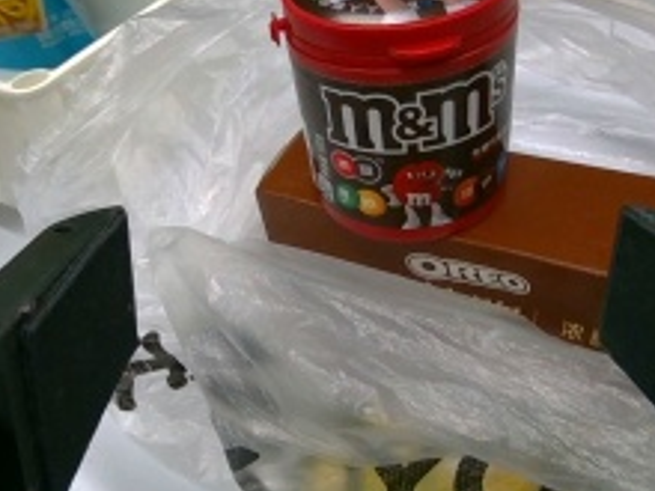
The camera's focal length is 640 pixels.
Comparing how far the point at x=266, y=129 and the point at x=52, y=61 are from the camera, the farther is the point at x=52, y=61.
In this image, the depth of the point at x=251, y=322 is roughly 15.6 centimeters.
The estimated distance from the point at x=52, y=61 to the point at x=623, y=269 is 42.5 centimeters.
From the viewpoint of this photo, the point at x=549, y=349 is 13.2 centimeters away.
